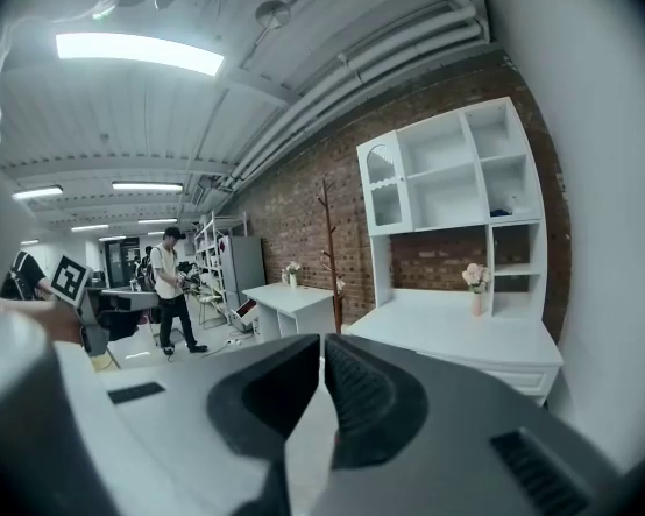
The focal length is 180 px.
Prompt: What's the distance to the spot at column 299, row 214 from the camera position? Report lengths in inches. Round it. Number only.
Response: 81

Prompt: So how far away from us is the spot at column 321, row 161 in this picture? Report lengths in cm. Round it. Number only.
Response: 171

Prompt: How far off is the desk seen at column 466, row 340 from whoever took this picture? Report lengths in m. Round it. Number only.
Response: 0.61

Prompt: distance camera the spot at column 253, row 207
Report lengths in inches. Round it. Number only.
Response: 114

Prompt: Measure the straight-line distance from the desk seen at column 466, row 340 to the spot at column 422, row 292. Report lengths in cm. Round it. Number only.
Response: 55

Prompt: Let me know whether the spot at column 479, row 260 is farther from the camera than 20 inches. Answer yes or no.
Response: yes

